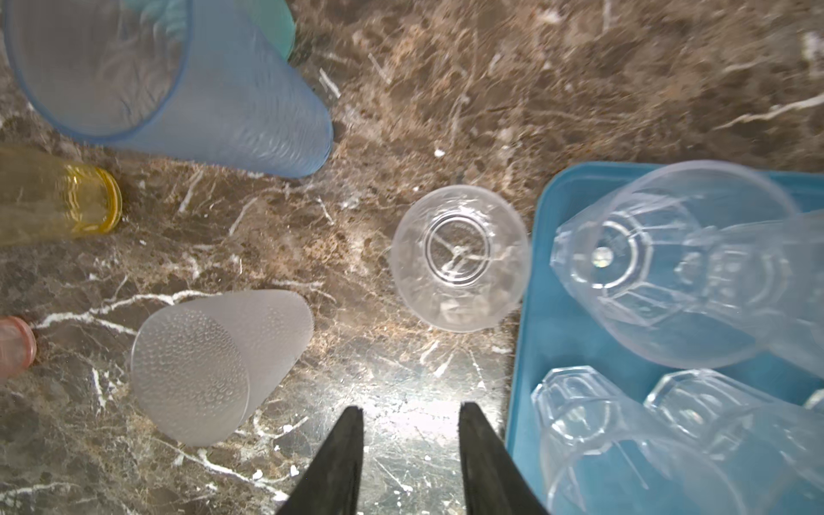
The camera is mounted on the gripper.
left or right for the blue tray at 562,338
1. left 2. right
2.
Along the line the hand is pointing, how far ahead of the fingertips does the blue tray lie?
1. 0.197 meters 2. 0.355 meters 3. 0.109 meters
3.
Relative to the gripper, how far over to the left or right is the frosted tumbler at 216,349?
1. 0.107 meters left 2. 0.107 meters right
1.
